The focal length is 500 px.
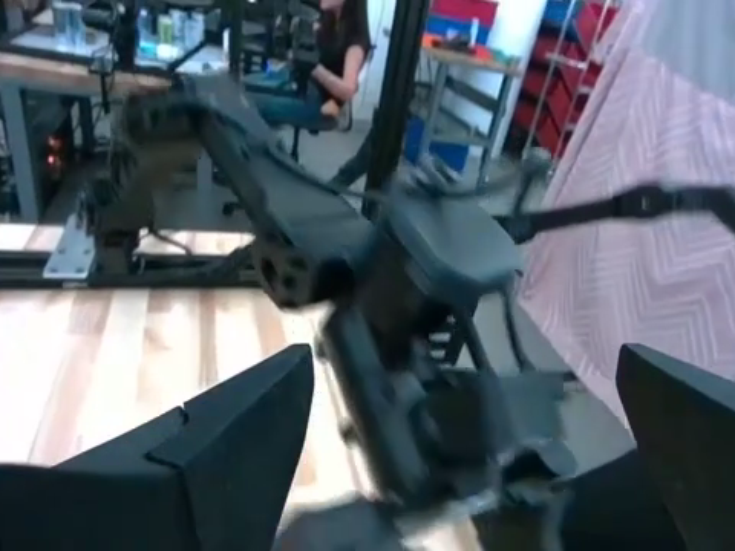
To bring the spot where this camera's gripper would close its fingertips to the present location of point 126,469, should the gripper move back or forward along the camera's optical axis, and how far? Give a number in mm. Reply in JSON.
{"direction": "back", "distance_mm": 47}

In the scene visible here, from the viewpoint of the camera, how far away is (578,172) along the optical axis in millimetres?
1968

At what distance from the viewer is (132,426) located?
53.3cm

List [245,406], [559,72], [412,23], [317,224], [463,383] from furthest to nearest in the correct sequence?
[559,72] → [412,23] → [317,224] → [463,383] → [245,406]

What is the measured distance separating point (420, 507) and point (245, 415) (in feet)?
0.599

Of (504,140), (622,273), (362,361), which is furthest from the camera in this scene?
(504,140)

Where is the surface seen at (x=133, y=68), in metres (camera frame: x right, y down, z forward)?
(-0.738, -0.661, 1.662)

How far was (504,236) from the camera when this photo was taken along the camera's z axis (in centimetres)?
26.2

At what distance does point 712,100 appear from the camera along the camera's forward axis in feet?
4.885

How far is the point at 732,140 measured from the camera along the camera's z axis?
1.453 m

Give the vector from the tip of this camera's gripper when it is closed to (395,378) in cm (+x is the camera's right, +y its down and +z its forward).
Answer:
(-0.7, 3.5, 15.6)

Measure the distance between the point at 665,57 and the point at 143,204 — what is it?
1.785 m

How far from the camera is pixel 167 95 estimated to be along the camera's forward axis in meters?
0.415

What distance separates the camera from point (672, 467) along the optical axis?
0.082 metres

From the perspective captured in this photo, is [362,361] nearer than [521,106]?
Yes

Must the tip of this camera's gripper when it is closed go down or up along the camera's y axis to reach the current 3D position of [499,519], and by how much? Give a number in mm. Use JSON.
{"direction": "down", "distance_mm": 116}

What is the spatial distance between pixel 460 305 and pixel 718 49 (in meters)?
1.807

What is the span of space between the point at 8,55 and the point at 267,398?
2.004 metres

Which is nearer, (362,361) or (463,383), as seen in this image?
(463,383)

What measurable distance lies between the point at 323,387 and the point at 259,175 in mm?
347

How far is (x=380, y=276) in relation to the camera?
0.254 metres

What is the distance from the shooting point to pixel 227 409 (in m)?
0.076

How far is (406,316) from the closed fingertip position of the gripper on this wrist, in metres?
0.141

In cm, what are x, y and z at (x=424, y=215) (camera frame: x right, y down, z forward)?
(2.9, -3.0, 24.5)

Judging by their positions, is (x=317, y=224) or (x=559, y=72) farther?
(x=559, y=72)

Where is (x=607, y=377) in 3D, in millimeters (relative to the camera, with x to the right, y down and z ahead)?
(1033, 440, 2036)

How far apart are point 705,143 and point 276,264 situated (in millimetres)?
1750
